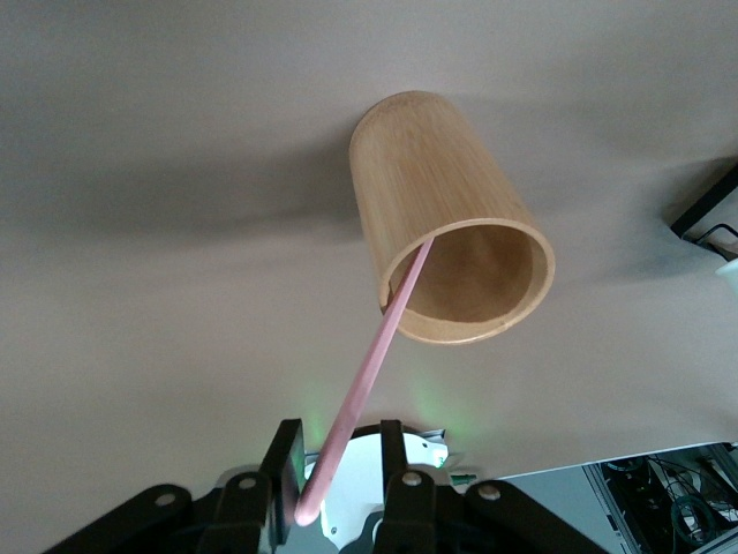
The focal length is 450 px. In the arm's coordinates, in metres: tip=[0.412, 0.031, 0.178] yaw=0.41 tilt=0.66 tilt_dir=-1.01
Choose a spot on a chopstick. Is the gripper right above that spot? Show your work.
Chopstick: at (360, 398)
Going straight down, the gripper lands at: (319, 181)
Offset right in the picture ≈ 0.008 m
Offset up in the picture ≈ 0.014 m, after correcting for the viewing angle (in raw pixels, the point is below the landing spot)
Picture right, in the arm's axes = (cos(yaw), sin(yaw)) = (cos(0.41), sin(0.41)) = (0.917, 0.399)
Picture up, in the arm's axes = (-sin(yaw), cos(yaw)) = (-0.399, 0.917)
Move = offset right × picture right + offset up × picture up = 0.008 × (0.917, 0.399) + 0.014 × (-0.399, 0.917) = (0.002, 0.016) m
Goal = tip + move = (0.412, 0.031) + (0.002, 0.016) = (0.414, 0.047) m
Distance to move = √(0.002² + 0.016²) = 0.016 m
Lined up (within 0.02 m)? 0.016 < 0.02, so yes
